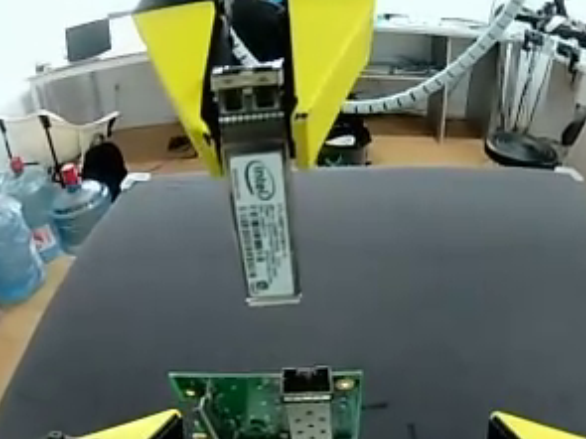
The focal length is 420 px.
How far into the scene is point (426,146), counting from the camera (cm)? It's roughly 254.2 cm from the lens.
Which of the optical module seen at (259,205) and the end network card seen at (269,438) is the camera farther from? The end network card is further away.
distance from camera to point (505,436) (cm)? Around 8.0 cm.
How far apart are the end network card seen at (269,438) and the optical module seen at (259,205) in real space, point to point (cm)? It comes to 9.7 cm.
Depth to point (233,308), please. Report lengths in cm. Roughly 36.4 cm.
